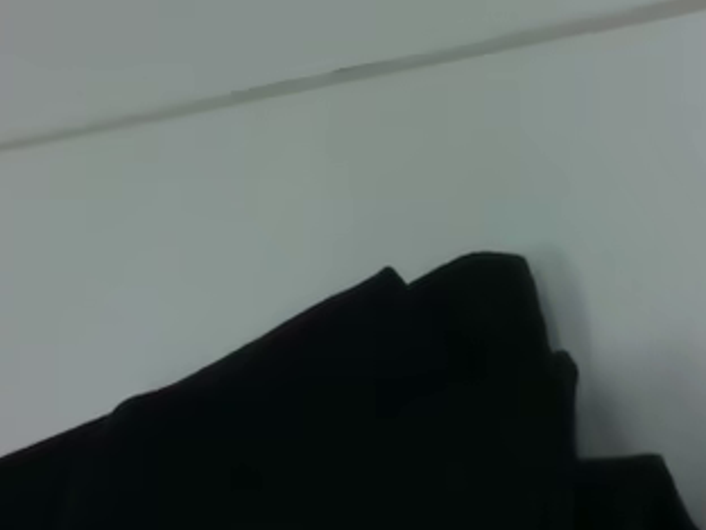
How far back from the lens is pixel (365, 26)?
From where the picture was taken, pixel (365, 26) is about 36.9 centimetres away.
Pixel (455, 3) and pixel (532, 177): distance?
The direct distance between pixel (455, 3) and pixel (532, 177) works out to 6.9 centimetres.
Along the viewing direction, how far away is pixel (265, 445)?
The distance from the camera to pixel (265, 445) is 28.3 centimetres.
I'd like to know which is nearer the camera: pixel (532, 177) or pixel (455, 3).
Comparing pixel (532, 177) with pixel (455, 3), the nearer to the camera is pixel (532, 177).
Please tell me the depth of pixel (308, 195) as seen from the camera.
The distance from the camera to pixel (308, 195) is 34.2 centimetres.
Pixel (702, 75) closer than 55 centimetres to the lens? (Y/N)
Y
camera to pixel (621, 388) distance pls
The distance between the lens and pixel (621, 388) is 26.9 centimetres.
